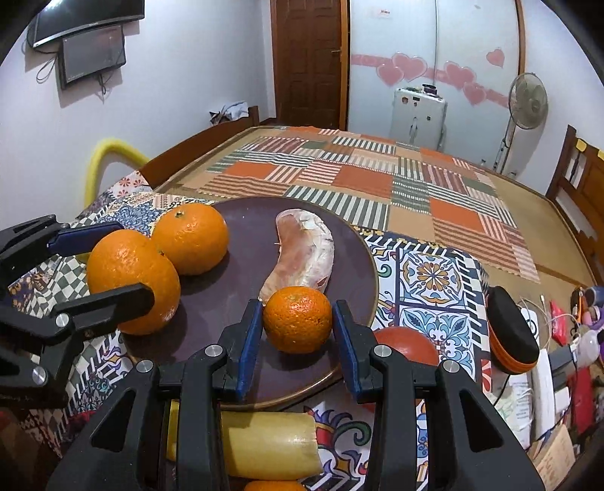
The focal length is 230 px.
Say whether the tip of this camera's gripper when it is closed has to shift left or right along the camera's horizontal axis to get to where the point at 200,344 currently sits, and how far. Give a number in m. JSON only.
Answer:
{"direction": "left", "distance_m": 0.062}

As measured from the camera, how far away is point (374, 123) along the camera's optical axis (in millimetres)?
1665

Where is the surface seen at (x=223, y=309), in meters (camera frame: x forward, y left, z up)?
(0.155, 0.050, -0.041)

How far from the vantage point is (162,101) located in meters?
1.124

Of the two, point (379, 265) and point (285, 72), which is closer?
point (379, 265)

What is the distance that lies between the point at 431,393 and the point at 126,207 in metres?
0.412

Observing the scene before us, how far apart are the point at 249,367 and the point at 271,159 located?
84.3 cm

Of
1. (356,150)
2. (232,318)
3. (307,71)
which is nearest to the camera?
(232,318)

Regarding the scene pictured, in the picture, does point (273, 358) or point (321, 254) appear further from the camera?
point (321, 254)

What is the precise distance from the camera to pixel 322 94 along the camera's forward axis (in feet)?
6.945

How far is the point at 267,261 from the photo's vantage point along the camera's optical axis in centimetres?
18.7

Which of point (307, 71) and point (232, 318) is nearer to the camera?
point (232, 318)

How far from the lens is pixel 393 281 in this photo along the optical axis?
17.9 centimetres

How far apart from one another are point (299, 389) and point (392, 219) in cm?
52.3

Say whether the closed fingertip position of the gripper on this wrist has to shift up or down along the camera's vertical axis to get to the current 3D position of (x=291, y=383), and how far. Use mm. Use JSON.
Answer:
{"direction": "down", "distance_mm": 30}

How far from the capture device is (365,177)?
0.701 metres

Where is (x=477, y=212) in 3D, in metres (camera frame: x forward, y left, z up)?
(0.572, -0.583, 0.122)

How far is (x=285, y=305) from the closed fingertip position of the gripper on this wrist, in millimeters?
21

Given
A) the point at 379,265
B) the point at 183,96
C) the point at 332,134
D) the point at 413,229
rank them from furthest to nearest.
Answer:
the point at 183,96 > the point at 332,134 > the point at 413,229 > the point at 379,265

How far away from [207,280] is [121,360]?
98 millimetres

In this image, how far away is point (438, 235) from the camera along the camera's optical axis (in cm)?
49.6

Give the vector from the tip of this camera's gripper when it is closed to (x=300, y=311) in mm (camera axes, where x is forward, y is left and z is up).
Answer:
(-21, -2, 8)

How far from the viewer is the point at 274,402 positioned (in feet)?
0.307

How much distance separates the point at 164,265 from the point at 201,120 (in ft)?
6.176

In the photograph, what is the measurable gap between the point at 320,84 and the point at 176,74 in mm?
1548

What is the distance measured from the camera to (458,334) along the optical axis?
13.5 cm

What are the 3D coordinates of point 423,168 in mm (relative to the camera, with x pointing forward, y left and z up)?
(779, -505, 324)
